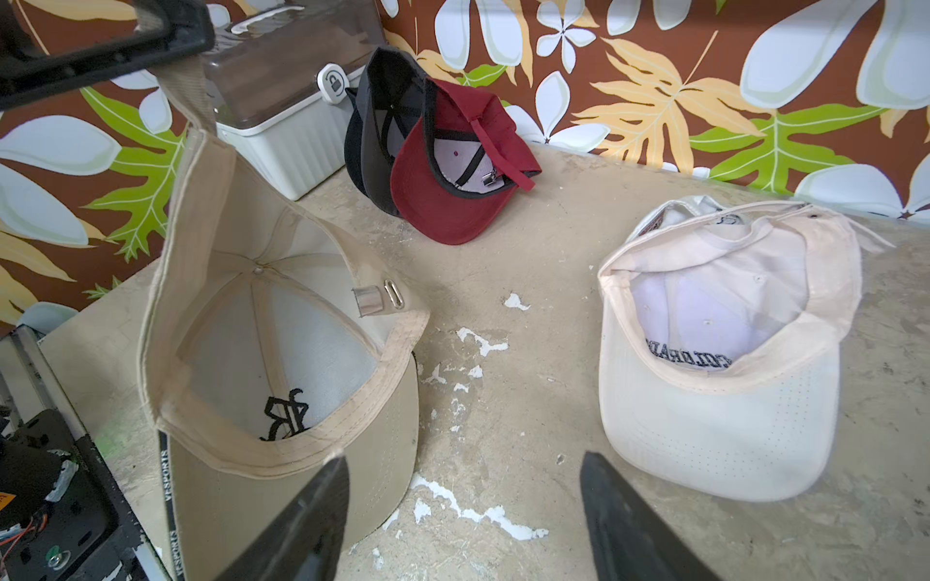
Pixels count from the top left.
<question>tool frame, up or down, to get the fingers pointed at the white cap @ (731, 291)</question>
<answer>Down</answer>
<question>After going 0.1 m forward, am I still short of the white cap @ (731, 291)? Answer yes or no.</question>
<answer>Yes</answer>
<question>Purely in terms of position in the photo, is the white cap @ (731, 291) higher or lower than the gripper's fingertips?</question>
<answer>Higher</answer>
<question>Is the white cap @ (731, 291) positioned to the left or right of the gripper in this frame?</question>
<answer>Right</answer>
